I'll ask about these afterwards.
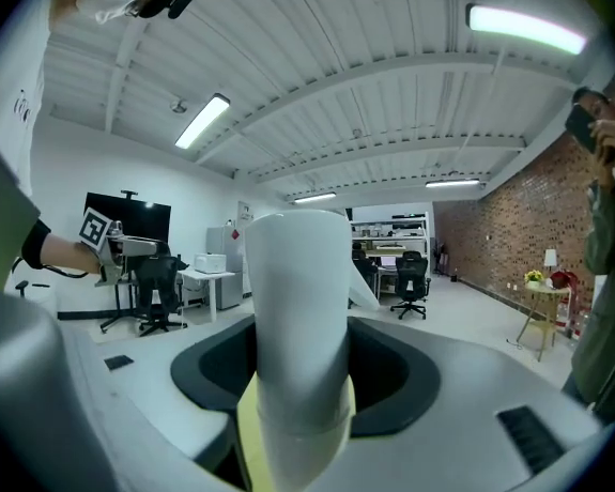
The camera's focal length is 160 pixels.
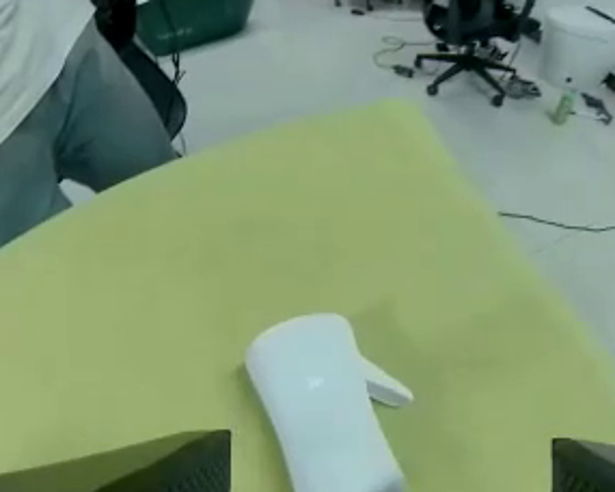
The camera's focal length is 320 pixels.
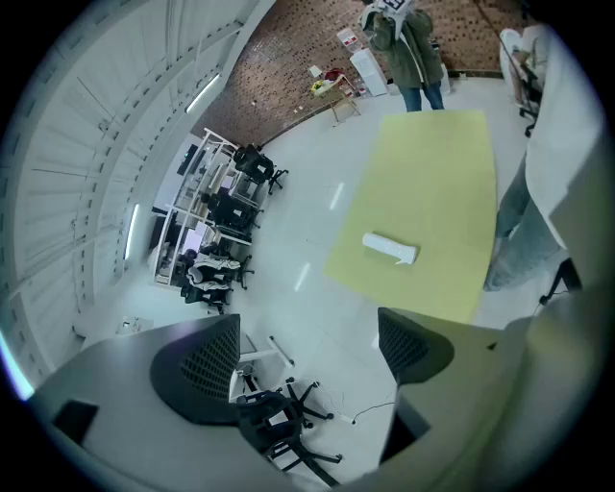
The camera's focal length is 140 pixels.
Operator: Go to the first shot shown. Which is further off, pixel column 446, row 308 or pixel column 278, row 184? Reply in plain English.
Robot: That's pixel column 278, row 184.
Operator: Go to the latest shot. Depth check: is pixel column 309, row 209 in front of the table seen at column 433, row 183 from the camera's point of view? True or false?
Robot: False.
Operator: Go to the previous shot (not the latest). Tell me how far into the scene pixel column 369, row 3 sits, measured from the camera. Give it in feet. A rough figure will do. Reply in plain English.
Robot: Looks like 9 feet.
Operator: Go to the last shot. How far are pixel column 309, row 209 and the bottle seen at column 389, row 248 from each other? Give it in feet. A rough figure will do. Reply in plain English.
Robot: Estimated: 6 feet.
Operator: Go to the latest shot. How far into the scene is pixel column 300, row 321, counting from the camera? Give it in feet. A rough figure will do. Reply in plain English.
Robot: 5 feet from the camera.
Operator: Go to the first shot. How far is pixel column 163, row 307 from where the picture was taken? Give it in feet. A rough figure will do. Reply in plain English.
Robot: It's roughly 4 feet from the lens.
